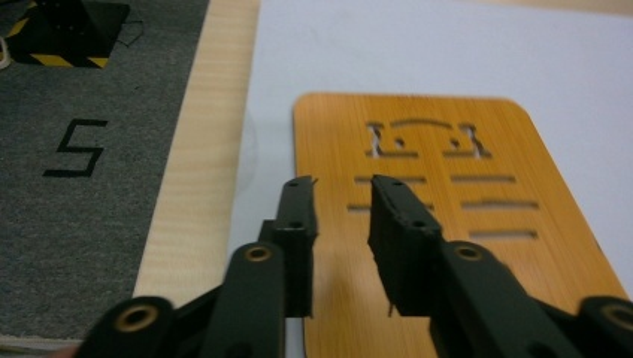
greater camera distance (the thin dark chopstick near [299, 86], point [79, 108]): thin dark chopstick not visible
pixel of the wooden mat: [439, 196]
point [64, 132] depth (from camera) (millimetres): 923
